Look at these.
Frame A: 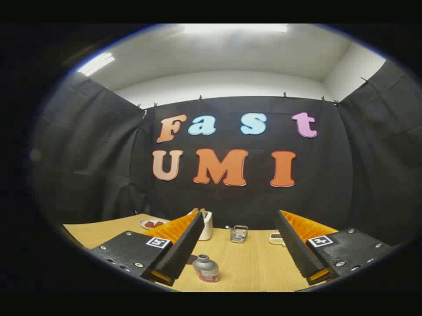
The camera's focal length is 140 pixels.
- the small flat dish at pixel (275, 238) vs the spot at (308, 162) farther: The spot at (308, 162).
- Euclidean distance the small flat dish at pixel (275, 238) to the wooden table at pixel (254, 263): 25 cm.
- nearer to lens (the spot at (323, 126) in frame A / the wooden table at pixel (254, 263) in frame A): The wooden table at pixel (254, 263) in frame A.
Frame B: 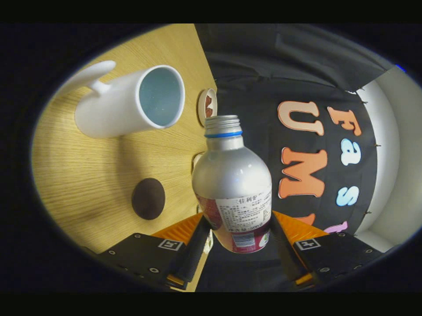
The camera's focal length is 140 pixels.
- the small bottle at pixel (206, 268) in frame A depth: 30 cm.
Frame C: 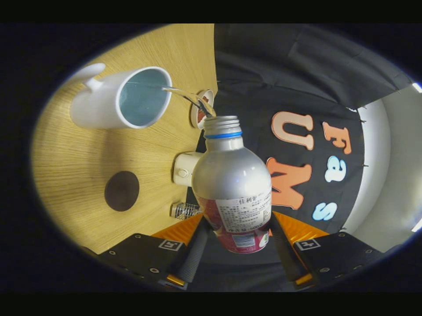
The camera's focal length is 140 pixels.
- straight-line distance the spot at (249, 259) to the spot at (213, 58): 126 cm.
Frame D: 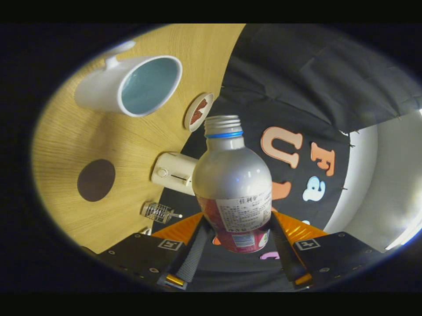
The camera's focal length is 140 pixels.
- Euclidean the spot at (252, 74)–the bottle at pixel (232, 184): 83 cm.
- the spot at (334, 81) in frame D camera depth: 45 cm.
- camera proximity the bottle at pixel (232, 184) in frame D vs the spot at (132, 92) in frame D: The bottle at pixel (232, 184) in frame D.
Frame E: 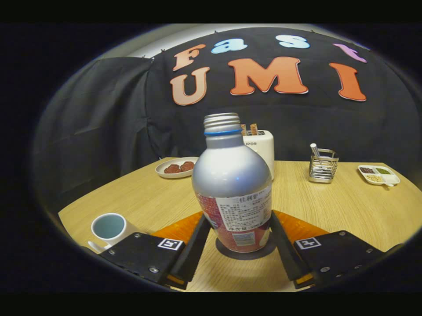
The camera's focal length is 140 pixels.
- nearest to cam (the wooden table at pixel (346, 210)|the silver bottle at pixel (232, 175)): The silver bottle.
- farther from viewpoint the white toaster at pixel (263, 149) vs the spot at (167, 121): The spot at (167, 121).
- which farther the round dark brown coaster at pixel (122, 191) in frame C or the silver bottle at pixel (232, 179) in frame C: The round dark brown coaster.
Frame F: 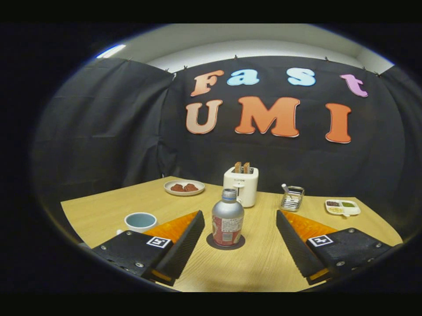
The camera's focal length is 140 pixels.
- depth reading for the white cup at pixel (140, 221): 30 cm.
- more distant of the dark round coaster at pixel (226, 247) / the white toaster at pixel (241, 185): The white toaster.
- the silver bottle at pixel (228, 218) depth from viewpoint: 26 cm.
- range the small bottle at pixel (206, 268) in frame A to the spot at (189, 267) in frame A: 18 cm.
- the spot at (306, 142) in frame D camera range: 76 cm.
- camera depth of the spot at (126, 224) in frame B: 19 cm.
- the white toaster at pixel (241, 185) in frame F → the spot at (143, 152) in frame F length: 76 cm.
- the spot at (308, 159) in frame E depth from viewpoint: 58 cm.
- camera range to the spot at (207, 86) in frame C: 56 cm.
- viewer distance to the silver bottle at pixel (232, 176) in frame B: 9 cm.
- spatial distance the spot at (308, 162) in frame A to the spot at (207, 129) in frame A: 76 cm.
